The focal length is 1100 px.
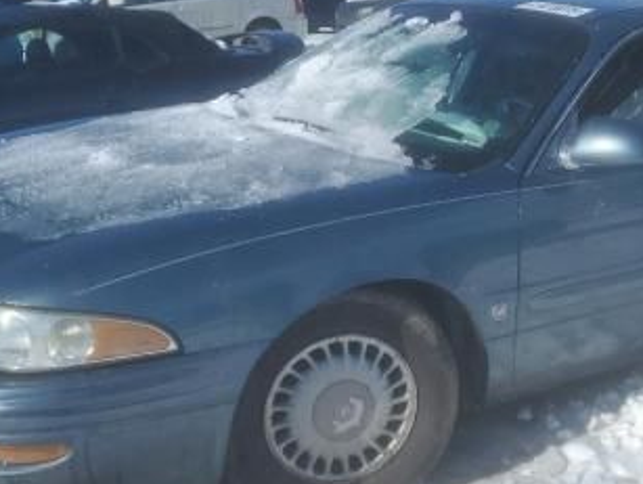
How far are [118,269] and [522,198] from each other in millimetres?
1251

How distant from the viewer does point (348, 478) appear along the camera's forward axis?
3228 mm

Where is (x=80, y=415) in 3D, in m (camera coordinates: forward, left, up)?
(2.78, 0.58, -0.43)

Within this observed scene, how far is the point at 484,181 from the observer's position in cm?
333

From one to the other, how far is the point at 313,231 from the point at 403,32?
1.50 metres

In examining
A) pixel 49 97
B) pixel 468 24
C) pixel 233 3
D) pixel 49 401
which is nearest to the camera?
pixel 49 401

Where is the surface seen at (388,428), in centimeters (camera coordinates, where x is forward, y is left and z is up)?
(330, -20, -56)

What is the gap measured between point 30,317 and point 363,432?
1.02 meters

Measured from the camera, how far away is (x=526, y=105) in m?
3.59

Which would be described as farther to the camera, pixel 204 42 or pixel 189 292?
pixel 204 42

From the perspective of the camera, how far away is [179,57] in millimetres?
7298

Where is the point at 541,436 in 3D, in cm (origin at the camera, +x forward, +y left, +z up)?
(371, -75, -67)

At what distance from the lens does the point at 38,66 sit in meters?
6.88

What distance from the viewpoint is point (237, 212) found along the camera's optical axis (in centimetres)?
307

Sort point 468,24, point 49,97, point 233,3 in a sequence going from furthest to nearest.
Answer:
point 233,3 > point 49,97 > point 468,24

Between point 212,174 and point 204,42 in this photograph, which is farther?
point 204,42

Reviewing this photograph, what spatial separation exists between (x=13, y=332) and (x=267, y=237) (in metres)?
0.68

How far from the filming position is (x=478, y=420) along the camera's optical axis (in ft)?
12.8

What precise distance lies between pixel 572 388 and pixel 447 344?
3.16 feet

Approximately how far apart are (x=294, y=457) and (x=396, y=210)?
0.77 metres

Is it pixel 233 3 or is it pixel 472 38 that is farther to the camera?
pixel 233 3

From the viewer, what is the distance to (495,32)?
394 centimetres

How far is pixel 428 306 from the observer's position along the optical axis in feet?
10.9
